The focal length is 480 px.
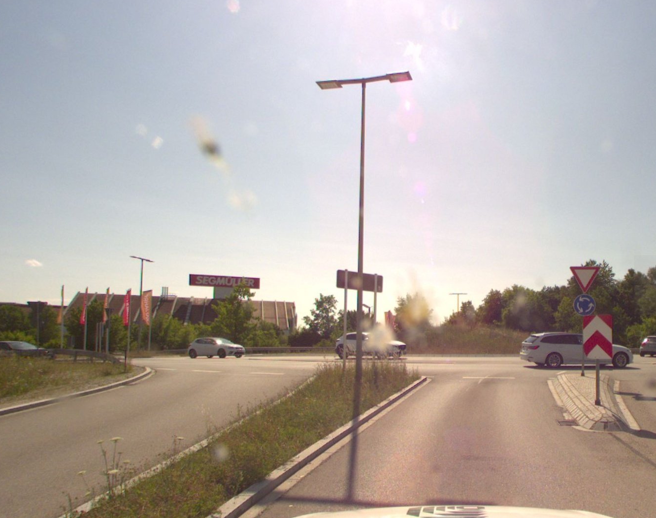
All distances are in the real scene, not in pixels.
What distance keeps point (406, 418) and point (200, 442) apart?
3203mm

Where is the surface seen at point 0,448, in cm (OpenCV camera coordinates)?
(-415, 250, 713)

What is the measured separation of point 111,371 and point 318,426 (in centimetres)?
1386

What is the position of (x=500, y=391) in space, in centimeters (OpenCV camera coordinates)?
(412, 309, 1060)

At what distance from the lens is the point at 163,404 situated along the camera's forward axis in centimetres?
1035

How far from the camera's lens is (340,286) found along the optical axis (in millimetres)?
13679

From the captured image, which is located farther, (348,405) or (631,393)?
(631,393)

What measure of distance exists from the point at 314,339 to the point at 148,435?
65586mm

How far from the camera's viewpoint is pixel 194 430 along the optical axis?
25.2 feet

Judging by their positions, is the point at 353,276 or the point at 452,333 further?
the point at 452,333

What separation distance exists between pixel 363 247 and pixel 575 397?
21.6ft

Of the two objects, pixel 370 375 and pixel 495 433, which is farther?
pixel 370 375

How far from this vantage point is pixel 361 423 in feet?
24.3

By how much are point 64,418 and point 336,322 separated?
67.0 m

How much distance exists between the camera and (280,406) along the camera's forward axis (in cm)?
785

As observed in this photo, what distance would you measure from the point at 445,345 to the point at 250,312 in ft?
109

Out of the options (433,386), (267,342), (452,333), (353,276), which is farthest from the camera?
(267,342)

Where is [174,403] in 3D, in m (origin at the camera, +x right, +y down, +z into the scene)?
(-3.08, 3.00, 10.63)

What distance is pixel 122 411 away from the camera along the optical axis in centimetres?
977

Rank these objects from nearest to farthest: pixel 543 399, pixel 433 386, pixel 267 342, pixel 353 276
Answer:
pixel 543 399
pixel 433 386
pixel 353 276
pixel 267 342

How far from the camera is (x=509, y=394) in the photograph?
10.0 meters

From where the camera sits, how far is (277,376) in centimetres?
1586

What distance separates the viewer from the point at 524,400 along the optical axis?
29.7 ft
